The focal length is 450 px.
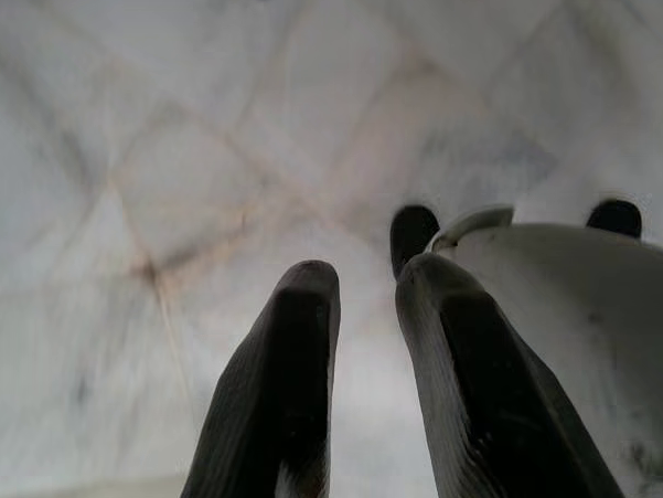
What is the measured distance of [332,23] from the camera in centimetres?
61.3

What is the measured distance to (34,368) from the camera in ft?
2.292

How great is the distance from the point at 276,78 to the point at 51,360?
21.47 inches

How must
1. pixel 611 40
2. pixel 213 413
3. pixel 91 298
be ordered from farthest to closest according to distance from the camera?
1. pixel 91 298
2. pixel 611 40
3. pixel 213 413

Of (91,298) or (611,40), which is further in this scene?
(91,298)

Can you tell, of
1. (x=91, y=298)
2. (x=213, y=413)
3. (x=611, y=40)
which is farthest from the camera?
(x=91, y=298)

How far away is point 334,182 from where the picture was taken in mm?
634

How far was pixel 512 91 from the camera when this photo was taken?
604mm

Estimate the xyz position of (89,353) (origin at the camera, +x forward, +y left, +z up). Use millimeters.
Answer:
(690, 369, -160)

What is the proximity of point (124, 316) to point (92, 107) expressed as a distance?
0.309 metres

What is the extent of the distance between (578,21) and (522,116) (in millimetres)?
144

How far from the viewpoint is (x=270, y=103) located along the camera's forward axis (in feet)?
2.065

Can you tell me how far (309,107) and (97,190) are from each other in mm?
334

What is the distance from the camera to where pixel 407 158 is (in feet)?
2.042

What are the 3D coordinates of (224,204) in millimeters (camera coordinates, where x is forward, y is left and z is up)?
(650, 154, 64)

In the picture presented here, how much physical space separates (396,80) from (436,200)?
0.570ft

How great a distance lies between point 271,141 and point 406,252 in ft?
0.799

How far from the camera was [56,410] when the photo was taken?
70.4 centimetres

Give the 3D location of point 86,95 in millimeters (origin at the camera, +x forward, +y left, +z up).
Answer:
(651, 355, 222)

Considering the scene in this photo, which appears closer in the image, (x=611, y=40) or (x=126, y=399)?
(x=611, y=40)

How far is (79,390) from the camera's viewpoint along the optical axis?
69.7 cm

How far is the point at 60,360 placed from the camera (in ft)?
2.278

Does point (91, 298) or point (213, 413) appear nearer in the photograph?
point (213, 413)
